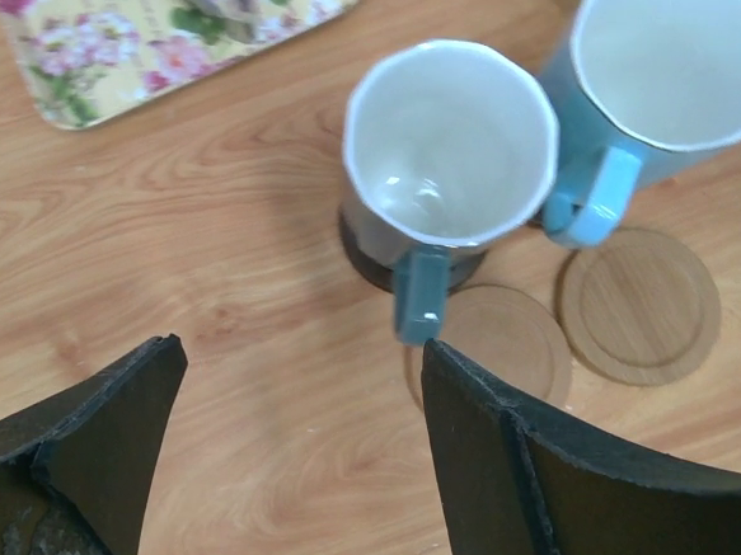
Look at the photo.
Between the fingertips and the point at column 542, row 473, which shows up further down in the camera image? The point at column 542, row 473 is further down in the camera image.
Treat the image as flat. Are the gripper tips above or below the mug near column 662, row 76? The gripper tips appear below the mug near column 662, row 76 in the image.
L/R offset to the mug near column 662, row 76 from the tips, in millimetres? Should be 163 mm to the right.
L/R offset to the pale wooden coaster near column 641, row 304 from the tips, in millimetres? Should be 195 mm to the right.
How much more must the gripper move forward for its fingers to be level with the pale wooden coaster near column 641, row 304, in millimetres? Something like 107 mm.
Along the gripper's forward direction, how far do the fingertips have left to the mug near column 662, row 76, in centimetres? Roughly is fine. Roughly 15 cm.
